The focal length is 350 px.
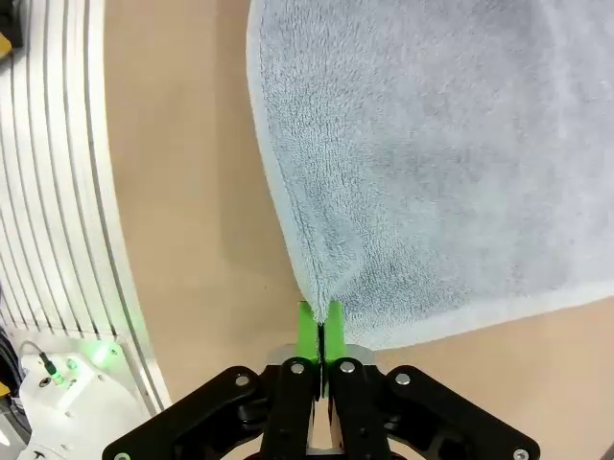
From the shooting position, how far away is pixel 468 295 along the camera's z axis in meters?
0.170

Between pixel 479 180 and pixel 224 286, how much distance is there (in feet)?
0.484

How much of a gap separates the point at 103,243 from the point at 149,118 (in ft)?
0.778

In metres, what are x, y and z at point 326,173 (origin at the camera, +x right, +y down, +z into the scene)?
(0.007, -0.027, 0.147)

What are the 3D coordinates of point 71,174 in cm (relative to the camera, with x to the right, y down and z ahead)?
(-25.4, -6.5, 30.8)

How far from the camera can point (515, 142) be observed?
142 mm

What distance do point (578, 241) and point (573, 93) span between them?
83 mm

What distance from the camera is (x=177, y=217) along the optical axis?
0.181 m

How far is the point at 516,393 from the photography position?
23.3 centimetres

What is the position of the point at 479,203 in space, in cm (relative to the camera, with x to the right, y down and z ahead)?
(8.2, -1.6, 15.3)

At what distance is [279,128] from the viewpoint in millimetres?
142

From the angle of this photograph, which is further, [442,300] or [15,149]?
[15,149]

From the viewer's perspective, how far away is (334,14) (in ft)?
0.409

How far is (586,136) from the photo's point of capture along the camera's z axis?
137 millimetres

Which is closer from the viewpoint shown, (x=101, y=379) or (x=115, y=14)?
(x=115, y=14)

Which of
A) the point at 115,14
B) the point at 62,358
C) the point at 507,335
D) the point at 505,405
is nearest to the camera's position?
the point at 115,14

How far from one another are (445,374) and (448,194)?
138mm

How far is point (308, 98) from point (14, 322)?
54.3 cm

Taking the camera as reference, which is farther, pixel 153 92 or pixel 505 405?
pixel 505 405

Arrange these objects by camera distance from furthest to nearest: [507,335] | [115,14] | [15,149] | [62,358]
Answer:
[62,358] → [15,149] → [507,335] → [115,14]

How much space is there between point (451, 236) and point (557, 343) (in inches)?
6.24

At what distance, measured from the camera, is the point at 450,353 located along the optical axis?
0.207m

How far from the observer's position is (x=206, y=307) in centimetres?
20.2
